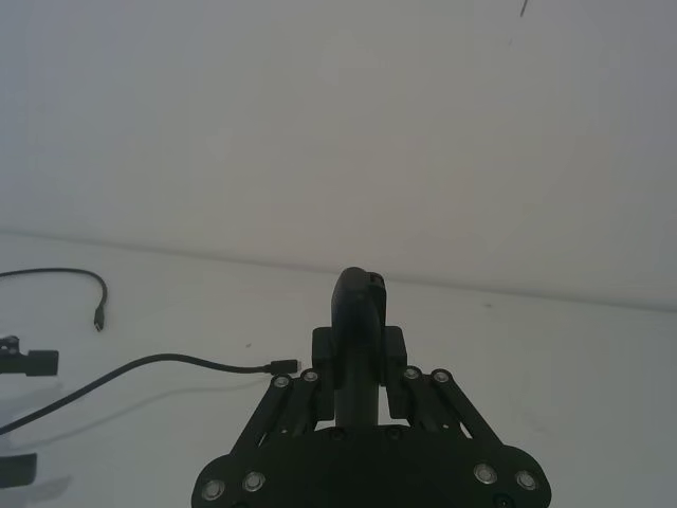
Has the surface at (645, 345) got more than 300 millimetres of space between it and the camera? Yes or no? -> Yes
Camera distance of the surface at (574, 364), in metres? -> Roughly 0.434 metres
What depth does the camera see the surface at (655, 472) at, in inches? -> Roughly 13.0 inches
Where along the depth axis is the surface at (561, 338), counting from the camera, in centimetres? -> Roughly 47.0 centimetres
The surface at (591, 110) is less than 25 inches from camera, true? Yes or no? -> Yes
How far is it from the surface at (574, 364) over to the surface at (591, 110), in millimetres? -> Roughly 278 millimetres
